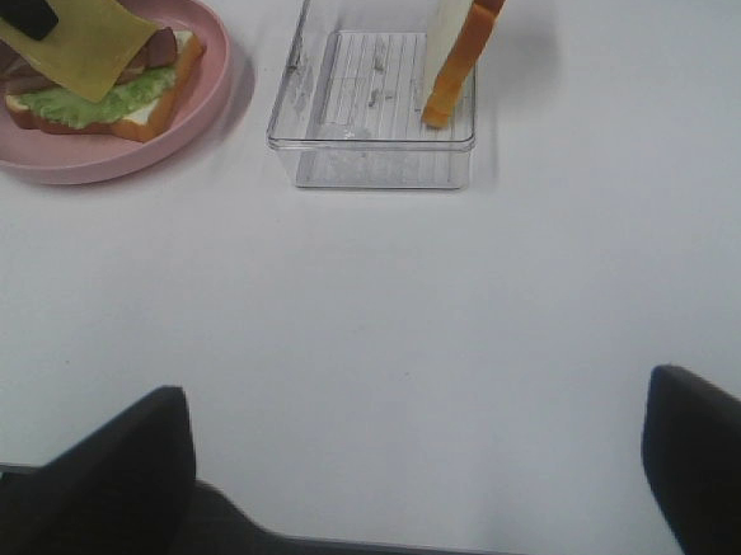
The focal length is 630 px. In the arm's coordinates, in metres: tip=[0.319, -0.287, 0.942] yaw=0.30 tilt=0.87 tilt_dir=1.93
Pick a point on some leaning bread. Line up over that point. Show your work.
Leaning bread: pixel (463, 26)
Going straight down, the gripper lands at: (425, 533)
Gap right in the image ≈ 0.029 m
Gap up in the image ≈ 0.278 m
Image right, in the arm's axes = (cos(yaw), sin(yaw)) = (cos(0.30), sin(0.30)) = (0.955, 0.296)
Image up, in the arm's axes = (-sin(yaw), cos(yaw)) = (-0.296, 0.955)
Move = gap right × image right + gap up × image up = 0.029 × (0.955, 0.296) + 0.278 × (-0.296, 0.955) = (-0.055, 0.274) m
Target = tip + move = (0.319, -0.287) + (-0.055, 0.274) = (0.264, -0.013) m
Length of the move = √((-0.055)² + 0.274²) = 0.279 m
Already lined up (within 0.02 m)? 0.279 ≥ 0.02, so no
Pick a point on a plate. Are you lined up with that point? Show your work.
Plate: pixel (217, 95)
Going straight down, the gripper lands at: (425, 533)
Gap right in the image ≈ -0.144 m
Gap up in the image ≈ 0.294 m
Image right, in the arm's axes = (cos(yaw), sin(yaw)) = (cos(0.30), sin(0.30)) = (0.955, 0.296)
Image up, in the arm's axes = (-sin(yaw), cos(yaw)) = (-0.296, 0.955)
Move = gap right × image right + gap up × image up = -0.144 × (0.955, 0.296) + 0.294 × (-0.296, 0.955) = (-0.225, 0.238) m
Target = tip + move = (0.319, -0.287) + (-0.225, 0.238) = (0.094, -0.049) m
Length of the move = √((-0.225)² + 0.238²) = 0.328 m
Lined up (within 0.02 m)? 0.328 ≥ 0.02, so no
